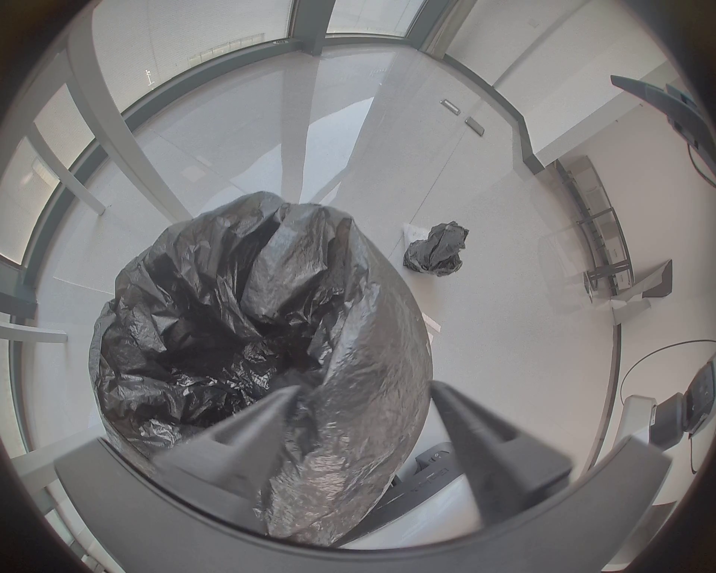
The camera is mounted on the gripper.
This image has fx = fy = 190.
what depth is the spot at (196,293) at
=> approximately 98 millimetres
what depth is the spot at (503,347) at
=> approximately 487 millimetres
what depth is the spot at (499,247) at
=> approximately 556 millimetres
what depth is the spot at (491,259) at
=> approximately 529 millimetres
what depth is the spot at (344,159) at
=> approximately 435 millimetres
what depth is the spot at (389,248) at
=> approximately 419 millimetres
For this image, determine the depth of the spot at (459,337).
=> approximately 438 millimetres
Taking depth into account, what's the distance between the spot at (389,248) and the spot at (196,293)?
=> approximately 374 millimetres
